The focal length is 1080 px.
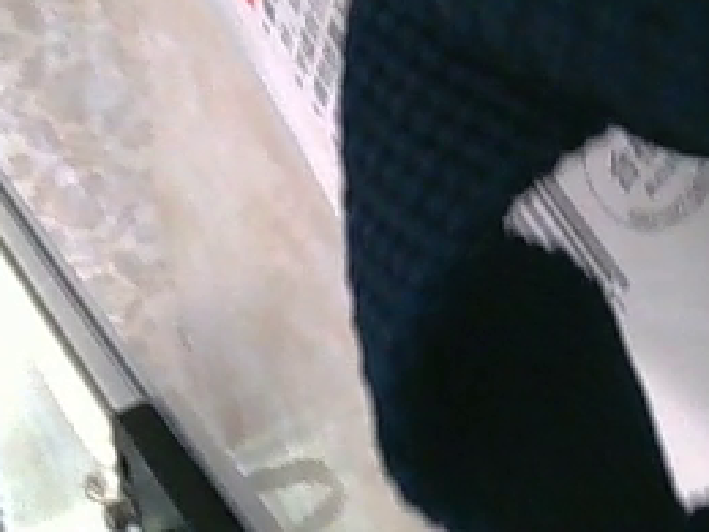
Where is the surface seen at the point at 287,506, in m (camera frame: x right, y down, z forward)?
(-0.013, 0.049, 0.228)

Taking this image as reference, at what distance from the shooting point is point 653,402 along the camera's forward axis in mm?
118

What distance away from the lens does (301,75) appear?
0.498 feet

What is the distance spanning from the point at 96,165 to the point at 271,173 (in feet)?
0.313

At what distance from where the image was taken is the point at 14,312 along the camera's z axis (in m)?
0.395

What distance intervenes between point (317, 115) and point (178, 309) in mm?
103

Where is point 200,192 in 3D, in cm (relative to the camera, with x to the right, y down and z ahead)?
(-3.0, -1.5, 21.2)

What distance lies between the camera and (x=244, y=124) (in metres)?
0.185

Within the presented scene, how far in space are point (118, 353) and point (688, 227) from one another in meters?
0.220

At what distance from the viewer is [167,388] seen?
274mm

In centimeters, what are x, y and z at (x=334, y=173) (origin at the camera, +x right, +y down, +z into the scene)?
(-0.3, -1.4, 16.0)

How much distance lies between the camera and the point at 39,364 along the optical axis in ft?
1.263

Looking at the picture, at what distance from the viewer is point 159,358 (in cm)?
27.0

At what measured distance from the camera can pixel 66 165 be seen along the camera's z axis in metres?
0.288

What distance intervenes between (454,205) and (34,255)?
0.323 m

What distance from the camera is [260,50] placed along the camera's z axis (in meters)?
0.160
